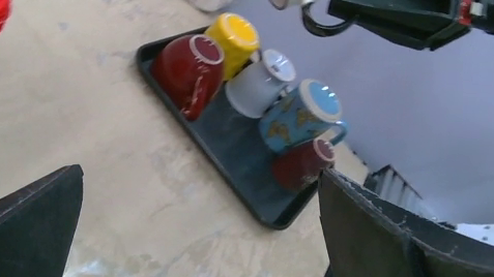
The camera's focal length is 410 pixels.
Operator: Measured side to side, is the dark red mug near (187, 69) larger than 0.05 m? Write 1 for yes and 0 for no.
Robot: 1
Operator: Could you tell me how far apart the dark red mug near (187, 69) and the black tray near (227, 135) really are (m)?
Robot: About 0.127 m.
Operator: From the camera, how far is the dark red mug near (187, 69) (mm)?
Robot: About 583 mm.
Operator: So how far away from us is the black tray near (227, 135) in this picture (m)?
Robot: About 0.638 m.
